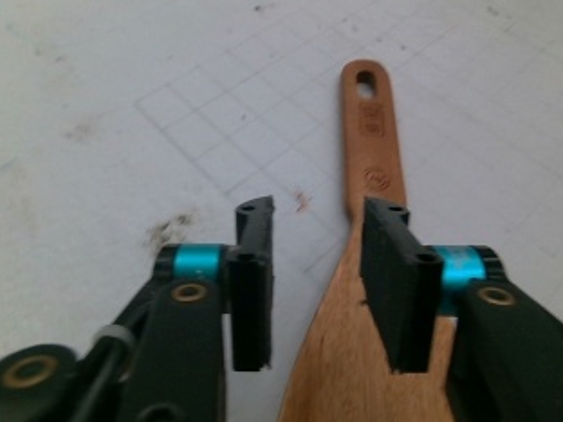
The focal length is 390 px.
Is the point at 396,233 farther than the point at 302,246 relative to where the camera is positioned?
No

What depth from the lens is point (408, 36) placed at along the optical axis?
228mm

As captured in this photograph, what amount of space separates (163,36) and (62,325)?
0.162 metres

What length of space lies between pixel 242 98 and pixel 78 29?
0.109 m

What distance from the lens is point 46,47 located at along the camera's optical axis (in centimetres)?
21.3

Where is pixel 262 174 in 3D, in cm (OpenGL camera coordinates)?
(-0.8, 1.7, -17.5)

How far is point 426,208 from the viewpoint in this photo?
0.556ft

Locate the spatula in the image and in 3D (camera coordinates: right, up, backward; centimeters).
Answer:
(374, 157), at (4.0, 2.3, -17.1)

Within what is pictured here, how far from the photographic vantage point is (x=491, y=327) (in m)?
0.059

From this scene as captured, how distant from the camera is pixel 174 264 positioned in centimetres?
8.1

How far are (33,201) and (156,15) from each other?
0.133 metres

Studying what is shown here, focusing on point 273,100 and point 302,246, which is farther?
point 273,100

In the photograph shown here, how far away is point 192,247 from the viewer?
3.31 inches

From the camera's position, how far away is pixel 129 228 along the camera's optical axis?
159mm

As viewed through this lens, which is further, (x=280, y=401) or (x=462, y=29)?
(x=462, y=29)

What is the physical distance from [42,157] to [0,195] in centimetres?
2.3

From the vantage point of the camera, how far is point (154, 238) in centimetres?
15.7

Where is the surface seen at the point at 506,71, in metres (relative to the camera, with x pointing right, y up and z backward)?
(0.124, 0.078, -0.216)
